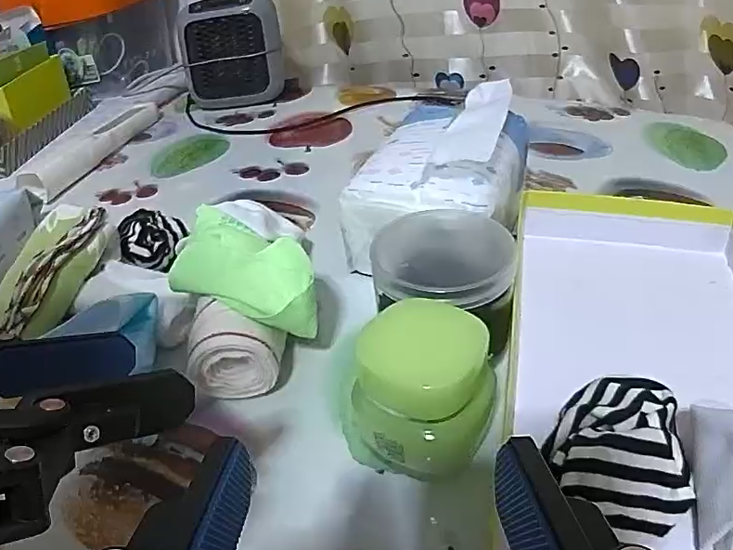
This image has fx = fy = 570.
If a robot that mixes up left and right were told to grab the one on the right in this view, which of the lime-lidded jar or the black-and-white striped sock at <626, 465> would it grab?
The lime-lidded jar.
If this image had been mistakenly mirrored left-to-right, on which side of the black-and-white striped sock at <626, 465> would the lime-lidded jar appear, left or right?
Right.
